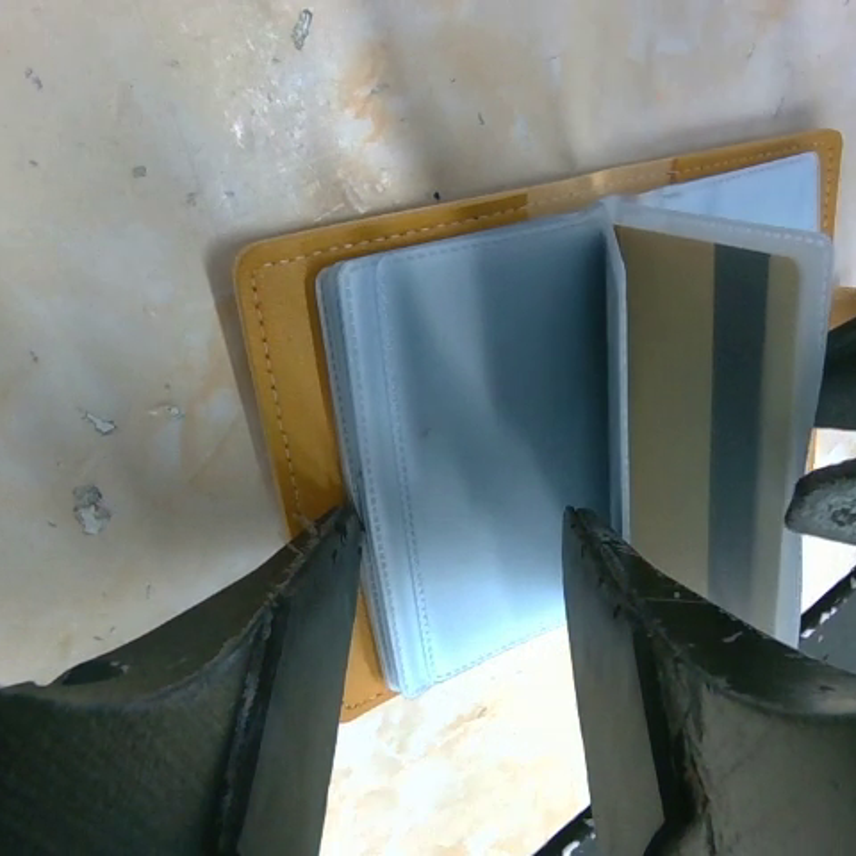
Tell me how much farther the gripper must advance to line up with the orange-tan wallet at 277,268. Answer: 24 millimetres more.
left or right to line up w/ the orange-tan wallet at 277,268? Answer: It's left for the orange-tan wallet at 277,268.
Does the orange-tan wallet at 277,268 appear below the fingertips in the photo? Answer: No.
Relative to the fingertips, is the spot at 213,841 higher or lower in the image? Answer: The spot at 213,841 is lower in the image.
